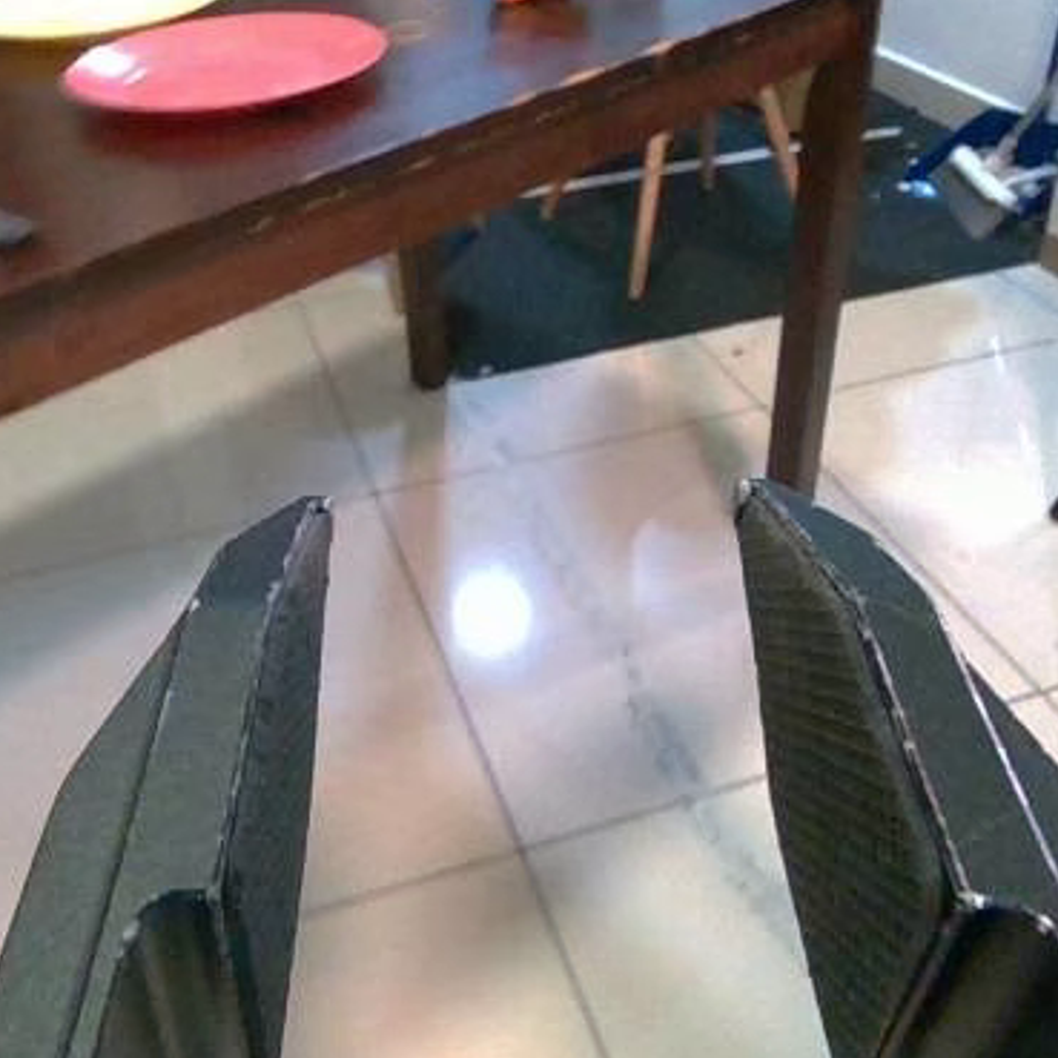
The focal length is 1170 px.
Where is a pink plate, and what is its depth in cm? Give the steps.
Pixel: (227, 64)
Opposite edges: (64, 79), (386, 47)
Apparent span = sqrt((386 - 64)^2 + (79 - 47)^2) = 324 px
True span: about 21.5 cm
Distance = focal length * true span / apparent span = 1170 * 21.5 / 324 = 77.6 cm
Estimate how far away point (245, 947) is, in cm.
7.0
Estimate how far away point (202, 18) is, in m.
0.920
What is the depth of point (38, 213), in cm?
60.5
